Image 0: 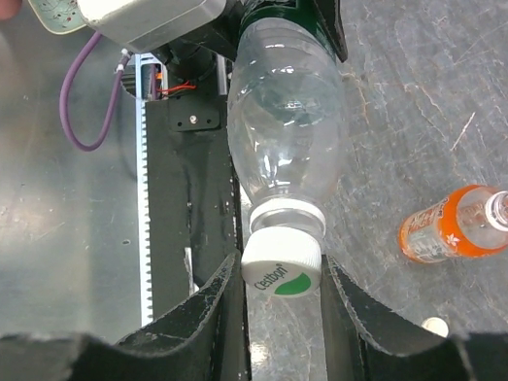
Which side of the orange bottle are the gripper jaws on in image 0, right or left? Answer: left
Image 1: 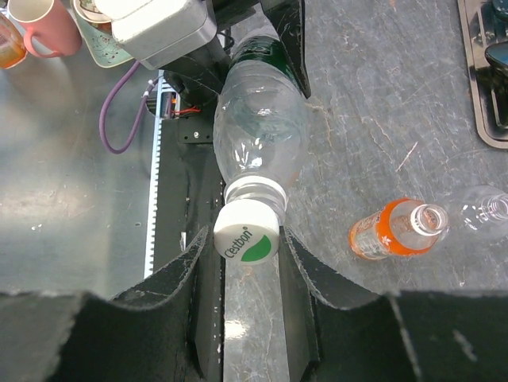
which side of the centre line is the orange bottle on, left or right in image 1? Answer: right
